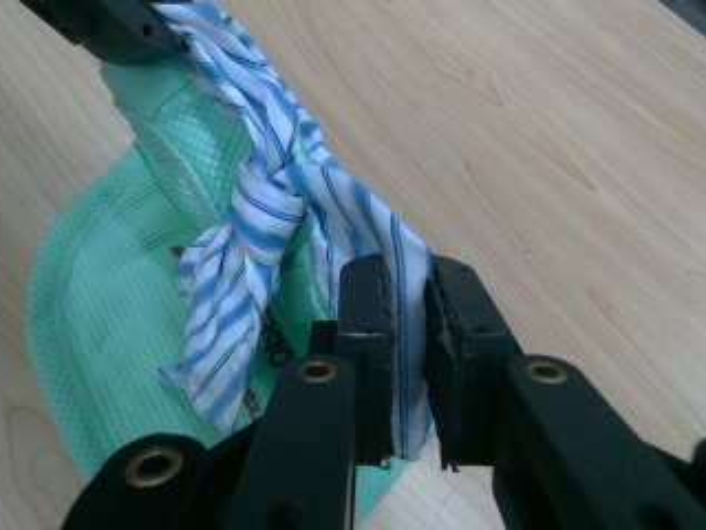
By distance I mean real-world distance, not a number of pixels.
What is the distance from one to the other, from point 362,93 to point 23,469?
227mm

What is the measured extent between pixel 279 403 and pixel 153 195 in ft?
0.581

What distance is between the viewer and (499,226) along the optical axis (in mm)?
242

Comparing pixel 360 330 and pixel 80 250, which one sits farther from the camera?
pixel 80 250

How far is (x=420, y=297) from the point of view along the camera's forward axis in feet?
0.301

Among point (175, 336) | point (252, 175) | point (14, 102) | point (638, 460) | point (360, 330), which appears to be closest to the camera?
point (638, 460)

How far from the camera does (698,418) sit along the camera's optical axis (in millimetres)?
214

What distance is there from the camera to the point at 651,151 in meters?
0.281

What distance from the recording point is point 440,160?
0.254 meters

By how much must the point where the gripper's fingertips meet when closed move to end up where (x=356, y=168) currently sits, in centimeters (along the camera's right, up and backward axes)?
(-0.9, 5.5, -13.1)

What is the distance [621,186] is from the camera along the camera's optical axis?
0.871 ft

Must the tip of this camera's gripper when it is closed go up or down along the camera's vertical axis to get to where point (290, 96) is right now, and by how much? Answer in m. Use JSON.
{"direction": "up", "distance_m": 0.045}

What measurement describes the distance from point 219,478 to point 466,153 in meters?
0.230

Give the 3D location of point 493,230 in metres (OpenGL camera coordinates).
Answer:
(0.071, 0.017, -0.240)

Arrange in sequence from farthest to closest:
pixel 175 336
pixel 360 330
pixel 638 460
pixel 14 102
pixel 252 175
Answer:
pixel 14 102
pixel 175 336
pixel 252 175
pixel 360 330
pixel 638 460

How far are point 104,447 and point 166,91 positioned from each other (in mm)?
130

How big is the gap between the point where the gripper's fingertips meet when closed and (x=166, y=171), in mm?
73

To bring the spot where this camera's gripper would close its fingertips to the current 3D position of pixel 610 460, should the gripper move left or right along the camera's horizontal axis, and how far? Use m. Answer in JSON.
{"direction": "right", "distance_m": 0.017}

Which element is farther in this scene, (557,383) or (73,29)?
(73,29)

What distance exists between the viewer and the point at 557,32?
1.029 feet

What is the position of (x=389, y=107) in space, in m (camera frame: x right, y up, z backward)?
(0.020, 0.087, -0.264)

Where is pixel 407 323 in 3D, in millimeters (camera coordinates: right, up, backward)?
(10, -11, -92)

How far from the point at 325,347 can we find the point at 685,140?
31.0cm

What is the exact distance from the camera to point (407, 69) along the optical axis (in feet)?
0.914

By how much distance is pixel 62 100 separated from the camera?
23.5cm

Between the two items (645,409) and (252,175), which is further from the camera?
(645,409)

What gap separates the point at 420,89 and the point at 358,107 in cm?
4.0
